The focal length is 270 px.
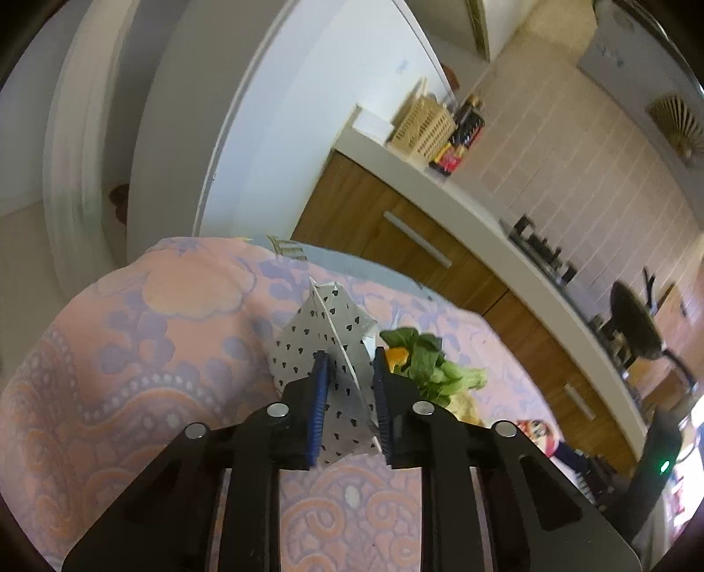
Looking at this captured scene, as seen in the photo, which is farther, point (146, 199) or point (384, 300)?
point (146, 199)

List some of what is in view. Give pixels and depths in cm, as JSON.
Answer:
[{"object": "pink patterned tablecloth", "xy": [132, 352], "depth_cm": 11.1}]

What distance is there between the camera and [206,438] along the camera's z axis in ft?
0.200

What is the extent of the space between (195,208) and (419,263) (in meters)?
0.361

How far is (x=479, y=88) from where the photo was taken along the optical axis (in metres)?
0.684

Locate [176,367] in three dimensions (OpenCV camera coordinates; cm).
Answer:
(-9.8, 4.3, 12.4)

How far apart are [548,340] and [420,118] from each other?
509 mm

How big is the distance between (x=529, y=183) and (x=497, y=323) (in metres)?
0.646

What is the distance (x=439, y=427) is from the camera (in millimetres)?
67

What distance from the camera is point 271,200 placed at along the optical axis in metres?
0.415

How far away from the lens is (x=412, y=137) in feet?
1.659

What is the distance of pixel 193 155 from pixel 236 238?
0.562 feet

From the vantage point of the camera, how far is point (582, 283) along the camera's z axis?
736 mm

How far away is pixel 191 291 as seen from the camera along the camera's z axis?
0.527 feet

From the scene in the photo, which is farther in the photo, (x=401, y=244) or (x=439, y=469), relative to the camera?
(x=401, y=244)

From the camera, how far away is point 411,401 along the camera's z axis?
0.083 meters

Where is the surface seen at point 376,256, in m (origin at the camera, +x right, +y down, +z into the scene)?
(0.045, -0.063, 0.491)

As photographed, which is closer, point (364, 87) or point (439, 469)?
point (439, 469)
